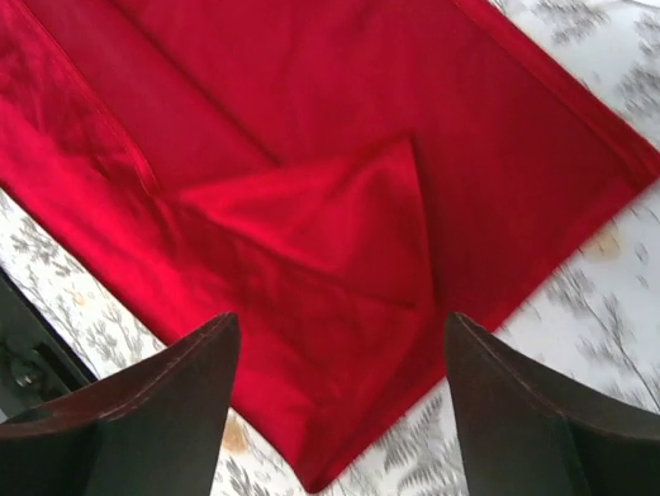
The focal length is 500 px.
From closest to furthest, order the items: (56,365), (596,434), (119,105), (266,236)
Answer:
(596,434), (266,236), (119,105), (56,365)

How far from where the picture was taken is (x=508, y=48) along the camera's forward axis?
18.1cm

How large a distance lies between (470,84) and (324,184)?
7.7 centimetres

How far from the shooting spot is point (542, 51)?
0.579ft

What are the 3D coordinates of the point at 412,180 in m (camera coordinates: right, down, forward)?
(0.035, -0.028, 0.211)

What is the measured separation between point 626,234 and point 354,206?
11.0 cm

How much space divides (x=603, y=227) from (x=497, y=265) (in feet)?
0.140

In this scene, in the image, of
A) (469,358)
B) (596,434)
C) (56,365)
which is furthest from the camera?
(56,365)

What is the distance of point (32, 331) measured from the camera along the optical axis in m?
0.382

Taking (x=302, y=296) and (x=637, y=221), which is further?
(x=302, y=296)

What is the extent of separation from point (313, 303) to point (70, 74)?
186 millimetres

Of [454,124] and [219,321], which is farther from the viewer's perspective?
[454,124]

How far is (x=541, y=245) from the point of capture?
7.69 inches

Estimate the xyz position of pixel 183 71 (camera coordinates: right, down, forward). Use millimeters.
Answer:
(-72, -86, 247)

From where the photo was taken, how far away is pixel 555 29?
173mm

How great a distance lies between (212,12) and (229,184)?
0.079 metres

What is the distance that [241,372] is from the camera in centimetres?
28.7

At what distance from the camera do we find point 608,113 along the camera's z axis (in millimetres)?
172

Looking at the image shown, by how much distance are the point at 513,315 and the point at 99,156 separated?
0.240 meters

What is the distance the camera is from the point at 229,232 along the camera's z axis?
0.263 m

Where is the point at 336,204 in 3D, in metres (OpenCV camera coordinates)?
(0.003, -0.020, 0.230)

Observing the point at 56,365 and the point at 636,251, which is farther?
the point at 56,365

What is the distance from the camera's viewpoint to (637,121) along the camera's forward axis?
0.170 meters
